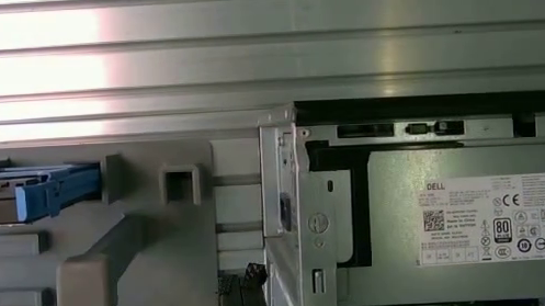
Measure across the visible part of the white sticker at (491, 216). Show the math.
True size ≈ 4.2 cm
Endpoints: (489, 177), (494, 262)
Size in the image = √((494 - 489)² + (262 - 177)²) = 85 px
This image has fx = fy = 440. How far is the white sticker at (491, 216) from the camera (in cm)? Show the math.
Depth = focal length × true size / size in the image = 440 × 4.2 / 85 = 21.7 cm
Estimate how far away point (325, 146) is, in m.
0.20
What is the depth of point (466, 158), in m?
0.21
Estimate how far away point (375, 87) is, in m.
0.37
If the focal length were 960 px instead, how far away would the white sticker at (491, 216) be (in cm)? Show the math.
Depth = focal length × true size / size in the image = 960 × 4.2 / 85 = 47.4 cm
